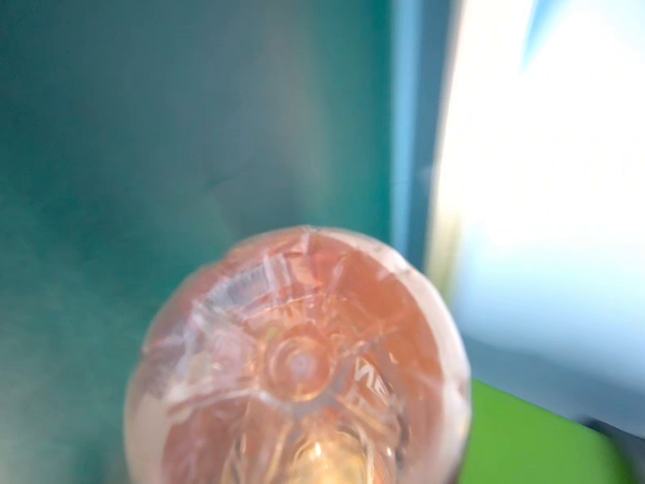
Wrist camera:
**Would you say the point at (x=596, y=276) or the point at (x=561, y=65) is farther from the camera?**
I think the point at (x=596, y=276).

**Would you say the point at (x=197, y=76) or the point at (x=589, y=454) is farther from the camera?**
I think the point at (x=589, y=454).

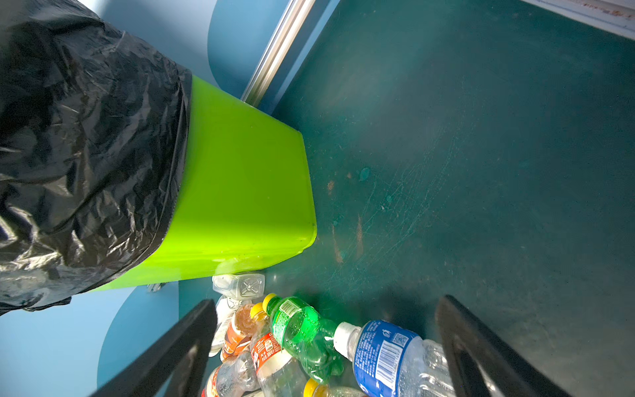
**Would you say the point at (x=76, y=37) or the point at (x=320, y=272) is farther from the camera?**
I think the point at (x=320, y=272).

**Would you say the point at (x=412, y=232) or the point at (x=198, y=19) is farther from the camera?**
I think the point at (x=198, y=19).

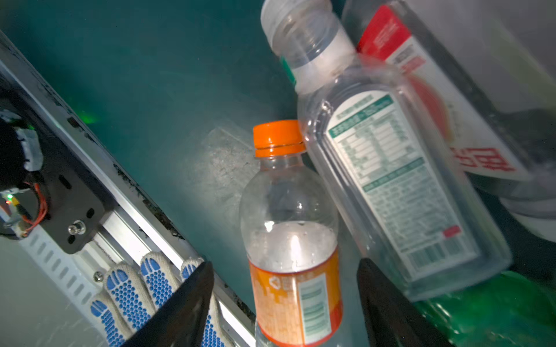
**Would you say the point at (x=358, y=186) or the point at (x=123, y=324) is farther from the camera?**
I think the point at (x=123, y=324).

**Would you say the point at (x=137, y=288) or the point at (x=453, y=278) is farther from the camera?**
I think the point at (x=137, y=288).

